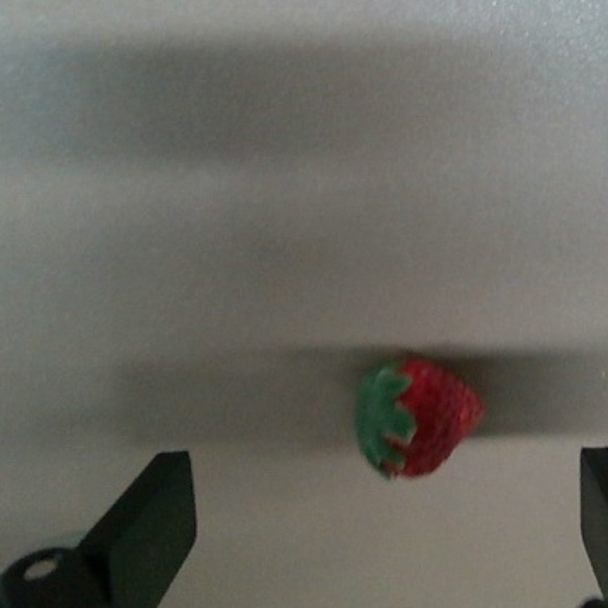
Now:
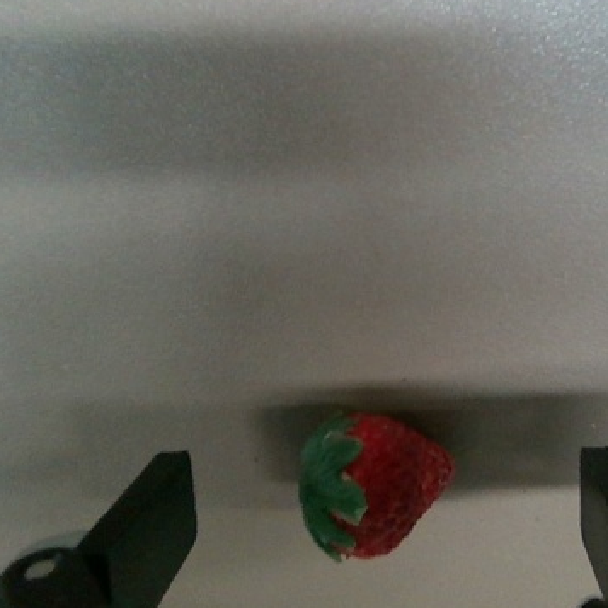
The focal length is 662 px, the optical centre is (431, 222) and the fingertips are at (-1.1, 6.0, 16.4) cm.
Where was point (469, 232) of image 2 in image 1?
[499, 205]
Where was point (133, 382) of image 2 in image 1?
[175, 345]
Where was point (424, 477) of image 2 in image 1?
[462, 411]
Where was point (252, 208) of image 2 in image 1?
[284, 194]
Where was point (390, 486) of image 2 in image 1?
[435, 414]
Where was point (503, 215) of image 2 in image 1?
[530, 191]
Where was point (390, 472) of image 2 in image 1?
[436, 403]
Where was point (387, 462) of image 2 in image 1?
[433, 395]
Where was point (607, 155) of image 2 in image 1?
out of view
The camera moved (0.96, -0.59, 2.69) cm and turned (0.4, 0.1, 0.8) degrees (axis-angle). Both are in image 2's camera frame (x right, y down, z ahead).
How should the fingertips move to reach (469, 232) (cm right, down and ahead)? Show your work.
Match in image 1: (499, 205)
Lens distortion: small
Without the rotation = (499, 205) rotated by (-0.4, -0.1, -0.8) degrees = (498, 209)
Shift in x = 498 - 469 = 29 px
Pixels from centre = 498 - 431 = 67 px
Depth = (focal length * move right - pixels from centre * move ahead) / shift = (662 * 0.96 - 67 * 2.69) / 29 = (635.52 - 180.23) / 29 = 455.29 / 29 = 15.7 cm
Right of the camera = (x - centre x) * depth / focal length = (469 - 431) * 15.7 / 662 = 0.9 cm
Down from the camera = (y - centre y) * depth / focal length = (232 - 222) * 15.7 / 662 = 0.2 cm
Offset = (right, down, depth) - fingertips = (0.9, 0.2, 15.7) - (-1.1, 6.0, 16.4) = (2.0, -5.8, -0.7) cm
Between the fingers? no
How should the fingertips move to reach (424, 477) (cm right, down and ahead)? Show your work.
Match in image 1: (462, 411)
Lens distortion: small
Without the rotation = (462, 411) rotated by (-0.4, -0.1, -0.8) degrees = (464, 416)
Shift in y = 416 - 477 = -61 px
Pixels from centre = 416 - 222 = 194 px
Depth = (focal length * move down - pixels from centre * move ahead) / shift = (662 * (-0.59) - 194 * 2.69) / (-61) = (-390.58 - 521.86) / (-61) = -912.44 / (-61) = 15.0 cm
Right of the camera = (x - centre x) * depth / focal length = (424 - 431) * 15.0 / 662 = -0.2 cm
Down from the camera = (y - centre y) * depth / focal length = (477 - 222) * 15.0 / 662 = 5.8 cm
Offset = (right, down, depth) - fingertips = (-0.2, 5.8, 15.0) - (-1.1, 6.0, 16.4) = (0.9, -0.2, -1.4) cm
Between the fingers? yes
